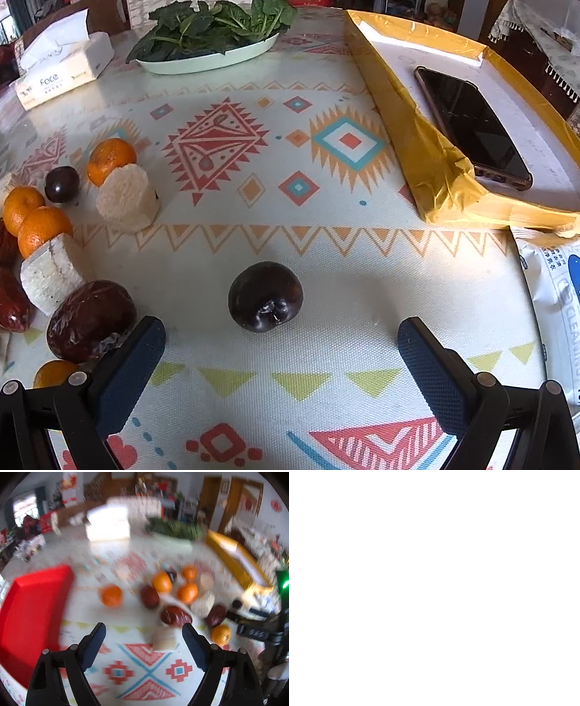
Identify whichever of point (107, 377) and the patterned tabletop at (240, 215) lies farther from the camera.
The patterned tabletop at (240, 215).
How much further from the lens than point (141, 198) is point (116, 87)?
11.6 centimetres.
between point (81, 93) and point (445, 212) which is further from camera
Point (81, 93).
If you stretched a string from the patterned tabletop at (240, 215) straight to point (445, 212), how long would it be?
10.6 centimetres.
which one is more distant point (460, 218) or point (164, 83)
Point (164, 83).
